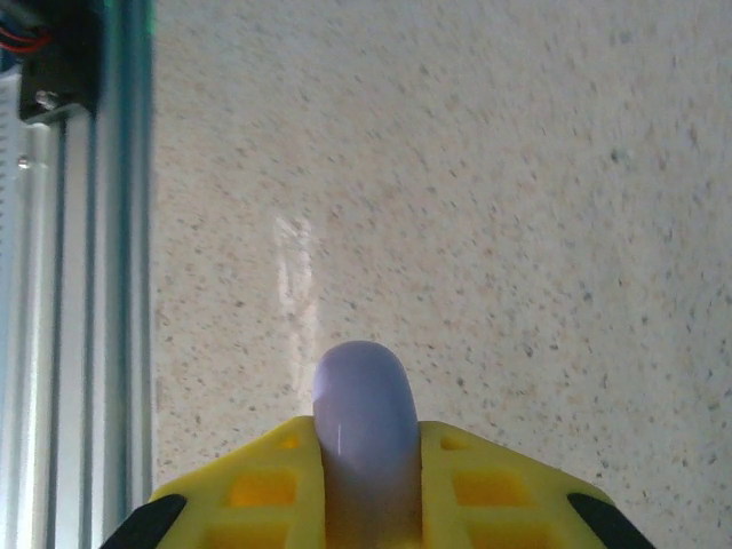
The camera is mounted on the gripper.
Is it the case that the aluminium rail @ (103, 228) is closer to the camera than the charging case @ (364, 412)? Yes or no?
No

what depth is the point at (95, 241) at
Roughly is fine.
Approximately 32 centimeters

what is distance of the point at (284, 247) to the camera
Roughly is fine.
Approximately 27 centimeters

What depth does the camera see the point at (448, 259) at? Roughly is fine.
Approximately 24 centimeters

